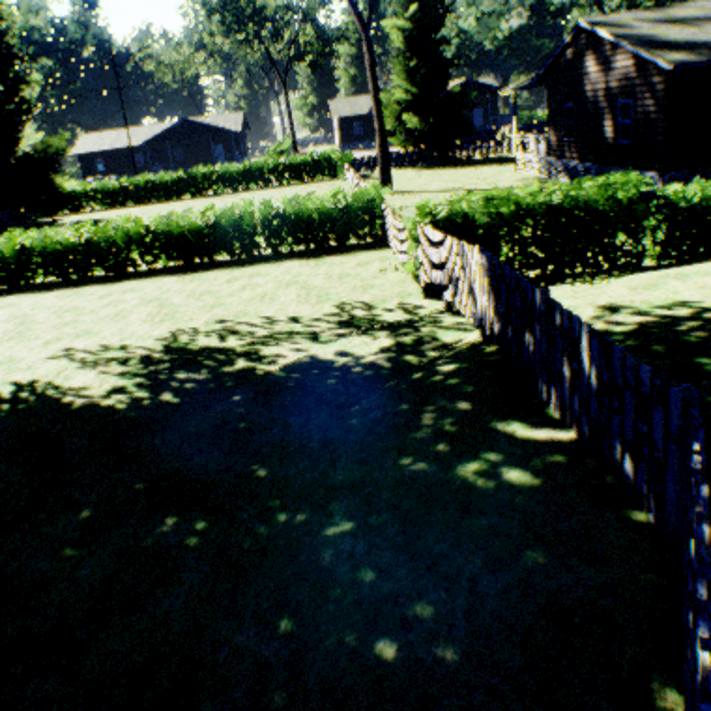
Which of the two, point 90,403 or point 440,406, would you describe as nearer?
point 440,406

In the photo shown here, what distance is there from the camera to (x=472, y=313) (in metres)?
9.53

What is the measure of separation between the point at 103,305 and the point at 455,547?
14.5m

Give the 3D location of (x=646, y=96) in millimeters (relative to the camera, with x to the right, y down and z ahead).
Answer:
(9877, -8948, 20989)

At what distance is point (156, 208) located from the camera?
39663mm

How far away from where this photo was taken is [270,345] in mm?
12327

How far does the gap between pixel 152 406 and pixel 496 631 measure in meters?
7.39

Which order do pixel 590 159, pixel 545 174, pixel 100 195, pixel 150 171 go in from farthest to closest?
pixel 150 171, pixel 100 195, pixel 545 174, pixel 590 159

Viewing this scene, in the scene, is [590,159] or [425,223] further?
[590,159]

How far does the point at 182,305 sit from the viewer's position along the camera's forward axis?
51.8 ft

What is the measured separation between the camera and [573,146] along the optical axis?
2714 cm

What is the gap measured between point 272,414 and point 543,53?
278 feet

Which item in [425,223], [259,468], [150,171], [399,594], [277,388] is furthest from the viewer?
[150,171]

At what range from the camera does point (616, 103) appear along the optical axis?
23.0 m

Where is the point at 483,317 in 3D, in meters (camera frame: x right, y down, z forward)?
(1.81, -0.59, 8.88)

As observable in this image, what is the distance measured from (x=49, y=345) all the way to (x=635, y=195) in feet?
45.1

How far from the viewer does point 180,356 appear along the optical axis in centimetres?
1221

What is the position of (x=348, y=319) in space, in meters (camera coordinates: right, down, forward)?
(-0.19, -0.85, 13.40)

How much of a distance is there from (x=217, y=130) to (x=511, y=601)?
68448 mm

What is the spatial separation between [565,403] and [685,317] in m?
3.31

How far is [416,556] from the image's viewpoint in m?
4.93

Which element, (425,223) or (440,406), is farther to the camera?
(425,223)

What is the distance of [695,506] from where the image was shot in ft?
10.3
